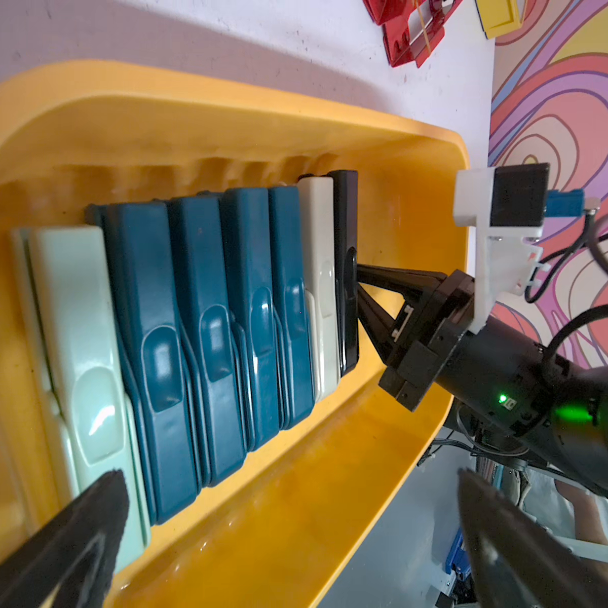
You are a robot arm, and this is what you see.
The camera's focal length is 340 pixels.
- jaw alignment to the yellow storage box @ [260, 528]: Left: 2cm and down: 14cm.
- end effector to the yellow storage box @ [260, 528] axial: 7cm.
